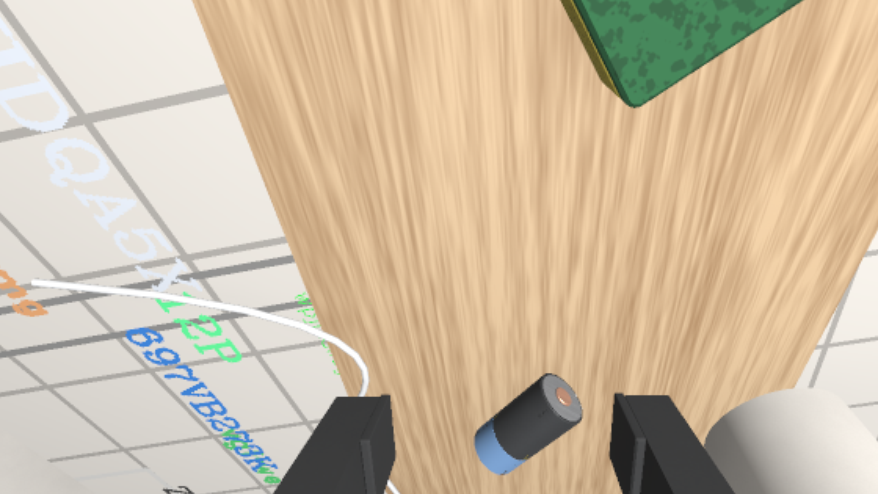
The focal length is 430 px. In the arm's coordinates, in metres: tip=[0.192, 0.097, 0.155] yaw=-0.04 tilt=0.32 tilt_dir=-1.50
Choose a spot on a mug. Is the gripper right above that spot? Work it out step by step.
Mug: at (863, 488)
Spot straight below the gripper: (495, 284)
Offset right in the image ≈ 0.148 m
Offset up in the image ≈ -0.070 m
Image right, in the arm's axes = (cos(yaw), sin(yaw)) = (cos(-0.04), sin(-0.04)) = (0.999, -0.040)
Image up, in the arm's axes = (-sin(yaw), cos(yaw)) = (0.040, 0.999)
Move = offset right × image right + offset up × image up = 0.148 × (0.999, -0.040) + (-0.070) × (0.040, 0.999) = (0.145, -0.076) m
Goal = tip + move = (0.192, 0.097) + (0.145, -0.076) = (0.337, 0.021) m
Distance to move = √(0.145² + (-0.076)²) = 0.164 m
Lined up (within 0.02 m)? 0.164 ≥ 0.02, so no
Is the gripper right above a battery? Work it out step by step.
Battery: at (527, 424)
Spot straight below the gripper: (495, 284)
Offset right in the image ≈ 0.013 m
Offset up in the image ≈ -0.062 m
Image right, in the arm's axes = (cos(yaw), sin(yaw)) = (cos(-0.04), sin(-0.04)) = (0.999, -0.040)
Image up, in the arm's axes = (-sin(yaw), cos(yaw)) = (0.040, 0.999)
Move = offset right × image right + offset up × image up = 0.013 × (0.999, -0.040) + (-0.062) × (0.040, 0.999) = (0.011, -0.062) m
Goal = tip + move = (0.192, 0.097) + (0.011, -0.062) = (0.203, 0.035) m
Distance to move = √(0.011² + (-0.062)²) = 0.063 m
Lined up (within 0.02 m)? 0.063 ≥ 0.02, so no
